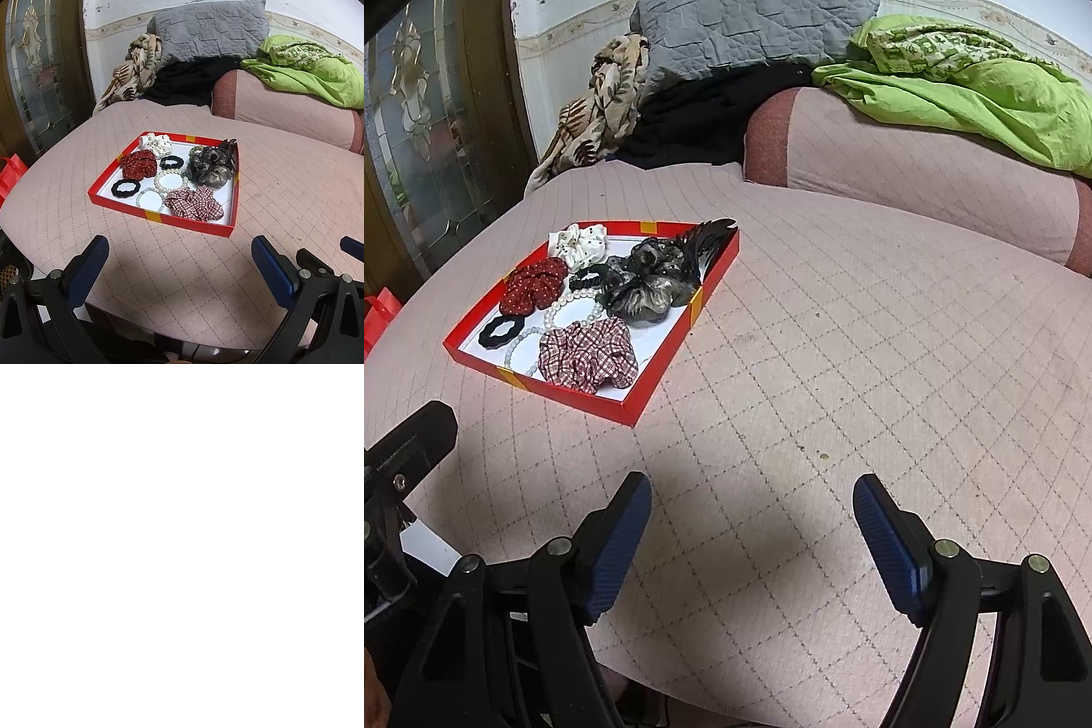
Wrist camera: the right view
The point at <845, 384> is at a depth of 262 millimeters.
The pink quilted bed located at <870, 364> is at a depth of 275 millimeters.
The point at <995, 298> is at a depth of 336 millimeters.
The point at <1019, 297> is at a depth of 339 millimeters.
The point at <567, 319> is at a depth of 321 millimeters.
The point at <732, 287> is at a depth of 354 millimeters.
